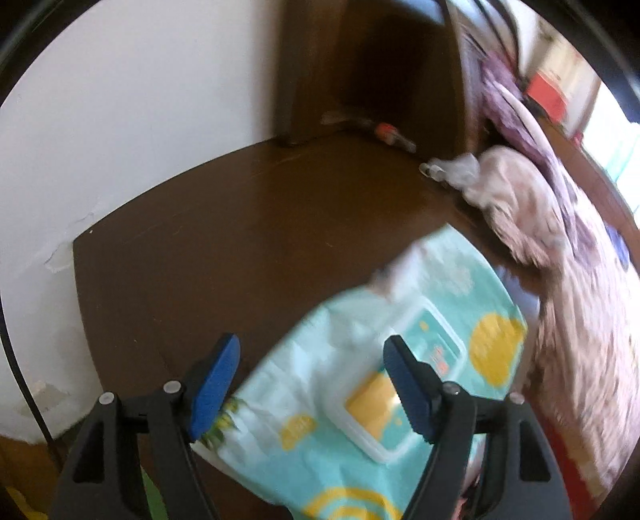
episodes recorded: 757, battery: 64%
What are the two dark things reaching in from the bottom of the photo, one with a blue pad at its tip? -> They are the fingers of a gripper.
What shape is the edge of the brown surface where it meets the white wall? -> It looks curved, like an arc.
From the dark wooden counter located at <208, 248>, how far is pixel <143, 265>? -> 63 mm
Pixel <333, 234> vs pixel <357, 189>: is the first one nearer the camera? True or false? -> true
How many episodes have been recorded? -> 757 episodes have been recorded.
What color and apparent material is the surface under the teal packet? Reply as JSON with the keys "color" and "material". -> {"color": "dark brown", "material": "wood"}
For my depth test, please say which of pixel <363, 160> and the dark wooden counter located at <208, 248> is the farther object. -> pixel <363, 160>
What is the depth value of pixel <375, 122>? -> 335 mm
